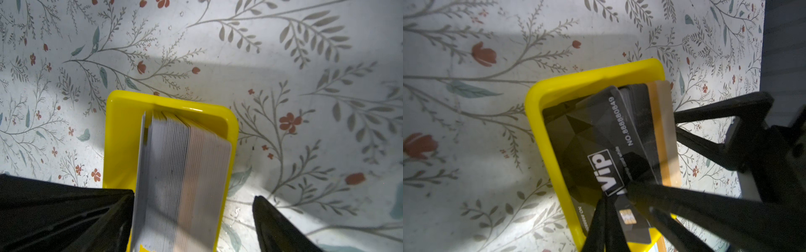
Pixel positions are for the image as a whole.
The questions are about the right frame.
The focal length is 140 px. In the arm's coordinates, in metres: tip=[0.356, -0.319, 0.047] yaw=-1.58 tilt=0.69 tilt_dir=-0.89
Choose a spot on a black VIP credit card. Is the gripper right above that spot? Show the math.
Black VIP credit card: at (599, 139)
Going straight down, the gripper lands at: (582, 188)
Error right in the picture: about -0.007 m (measured parallel to the ground, though from here the point appears right of the landing spot)
Error up in the picture: about 0.043 m
Picture right, in the arm's axes = (cos(yaw), sin(yaw)) = (cos(-1.58), sin(-1.58)) = (-0.009, -1.000)
Picture up, in the arm's axes = (-sin(yaw), cos(yaw)) = (1.000, -0.009)
Move = error right * picture right + error up * picture up = -0.007 * (-0.009, -1.000) + 0.043 * (1.000, -0.009) = (0.043, 0.007) m
Target = tip + move = (0.356, -0.319) + (0.043, 0.007) = (0.399, -0.312) m
Distance to move = sqrt(0.043^2 + 0.007^2) = 0.044 m
Lined up (within 0.02 m)? 0.044 >= 0.02, so no
